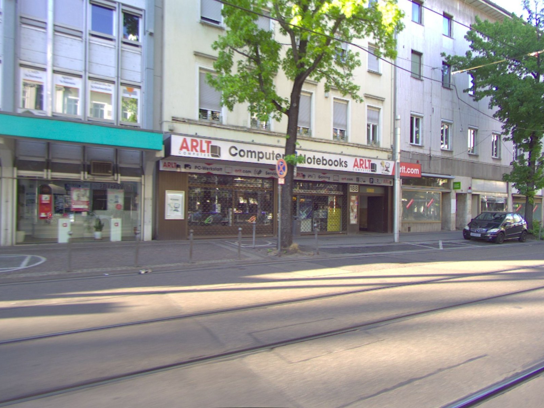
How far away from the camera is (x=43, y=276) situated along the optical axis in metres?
7.66

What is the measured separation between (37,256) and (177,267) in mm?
4627

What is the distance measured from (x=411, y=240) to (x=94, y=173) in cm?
1474

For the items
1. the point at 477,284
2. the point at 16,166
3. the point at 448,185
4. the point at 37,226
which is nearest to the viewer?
the point at 477,284

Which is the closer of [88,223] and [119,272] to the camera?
[119,272]

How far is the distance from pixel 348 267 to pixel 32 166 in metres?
11.4

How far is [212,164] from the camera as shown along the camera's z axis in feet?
46.8

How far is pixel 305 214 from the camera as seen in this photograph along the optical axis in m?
18.1

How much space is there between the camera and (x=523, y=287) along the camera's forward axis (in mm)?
7108

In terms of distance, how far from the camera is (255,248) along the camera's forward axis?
12.7 meters

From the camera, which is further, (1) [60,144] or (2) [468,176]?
(2) [468,176]

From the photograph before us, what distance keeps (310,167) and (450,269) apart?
7.69 meters

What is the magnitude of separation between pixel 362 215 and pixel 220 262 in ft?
48.8

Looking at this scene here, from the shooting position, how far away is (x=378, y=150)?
2051 cm

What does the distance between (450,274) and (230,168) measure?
385 inches

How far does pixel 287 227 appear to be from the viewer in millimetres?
11796

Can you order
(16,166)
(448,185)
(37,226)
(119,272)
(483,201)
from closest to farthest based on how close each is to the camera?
(119,272), (16,166), (37,226), (448,185), (483,201)

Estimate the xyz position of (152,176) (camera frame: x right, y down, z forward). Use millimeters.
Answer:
(-5094, -1108, 14050)

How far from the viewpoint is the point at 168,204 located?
45.0ft

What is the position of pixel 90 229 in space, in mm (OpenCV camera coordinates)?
(-7977, 1078, 14309)

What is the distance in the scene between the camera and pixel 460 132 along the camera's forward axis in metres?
25.2

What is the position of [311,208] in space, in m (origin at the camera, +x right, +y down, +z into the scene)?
(2.55, 0.27, 21.84)

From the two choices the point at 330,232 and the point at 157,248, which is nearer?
the point at 157,248
